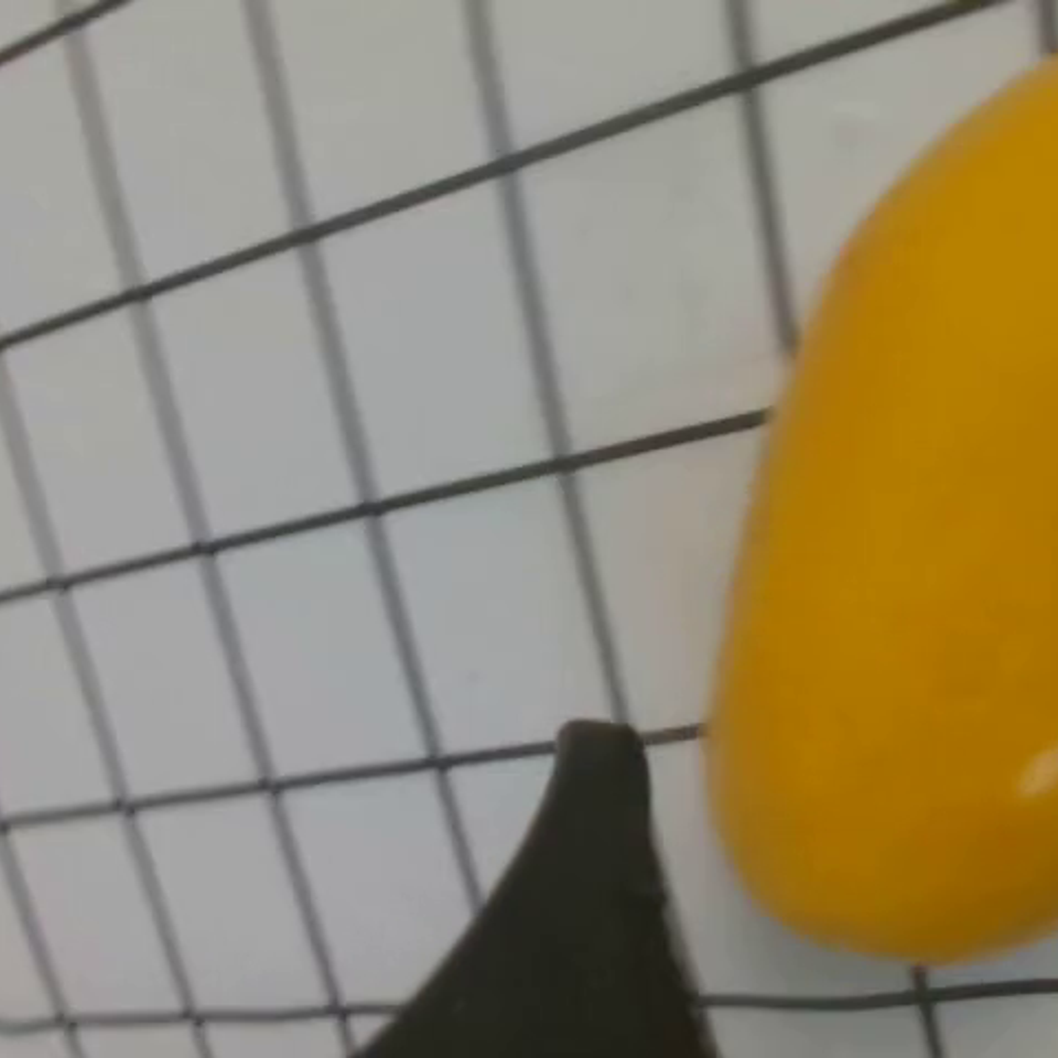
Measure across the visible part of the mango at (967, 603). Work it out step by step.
Real size ≈ 9.9 cm
Edges: (967, 120), (967, 957)
Size in the image = 957 − 120 = 837 px
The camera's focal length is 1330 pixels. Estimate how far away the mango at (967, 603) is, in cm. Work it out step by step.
Distance = focal length × real size / size in the image = 1330 × 9.9 / 837 = 15.7 cm
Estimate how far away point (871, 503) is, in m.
0.150
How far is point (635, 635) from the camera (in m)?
0.222
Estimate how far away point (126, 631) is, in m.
0.273
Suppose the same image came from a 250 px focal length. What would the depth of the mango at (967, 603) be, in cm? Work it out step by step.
Distance = focal length × real size / size in the image = 250 × 9.9 / 837 = 3.0 cm
